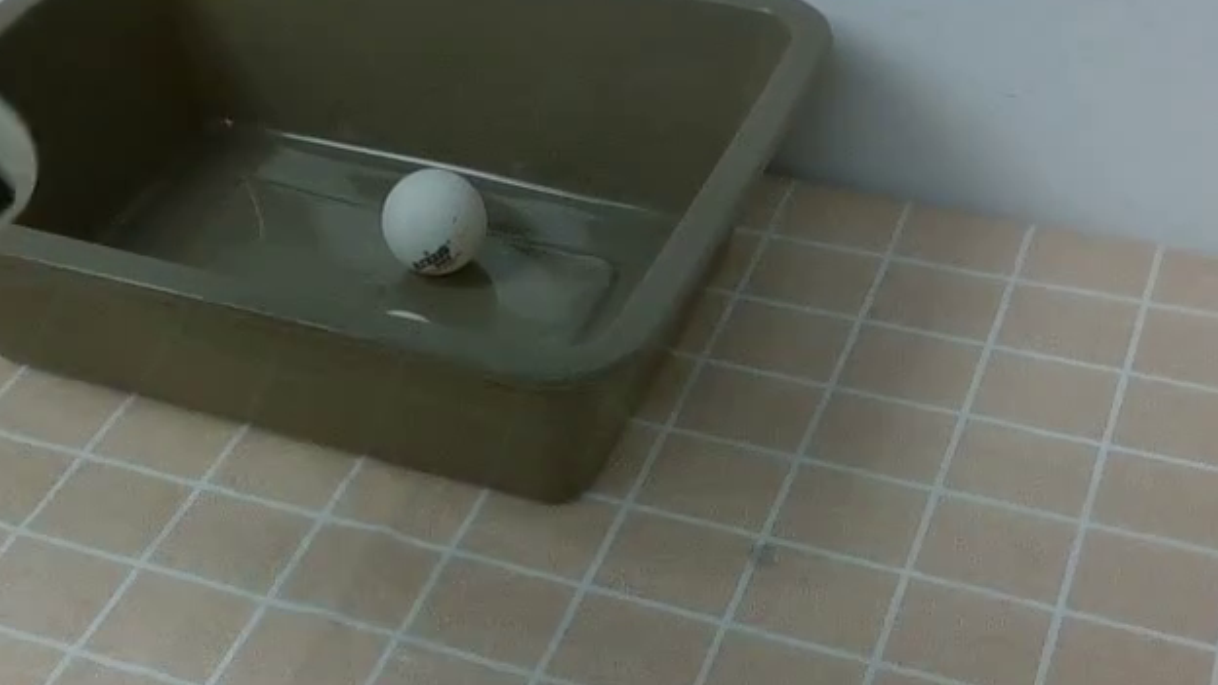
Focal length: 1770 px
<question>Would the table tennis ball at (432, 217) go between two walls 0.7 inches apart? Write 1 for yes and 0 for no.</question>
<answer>0</answer>
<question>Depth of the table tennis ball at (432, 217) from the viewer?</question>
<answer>0.660 meters.</answer>
